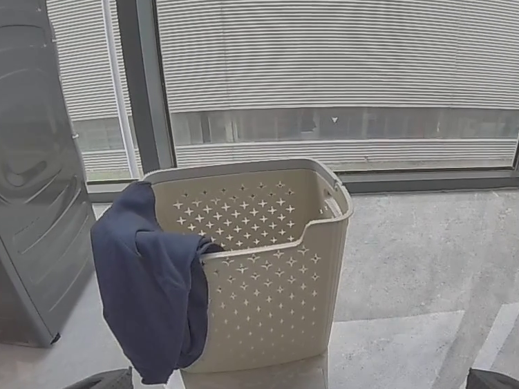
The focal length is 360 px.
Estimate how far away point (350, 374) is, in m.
0.674
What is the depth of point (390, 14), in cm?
113.3
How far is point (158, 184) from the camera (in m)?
0.703
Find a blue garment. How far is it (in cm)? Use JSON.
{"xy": [148, 269], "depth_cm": 47.5}
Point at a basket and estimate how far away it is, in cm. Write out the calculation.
Location: (278, 217)
Edges: (244, 163), (278, 363)
Apparent size = sqrt((278 - 244)^2 + (363 - 163)^2) = 203 px
Physical size: about 41.5 cm
Distance from the camera = focal length * physical size / apparent size = 360 * 41.5 / 203 = 73.6 cm
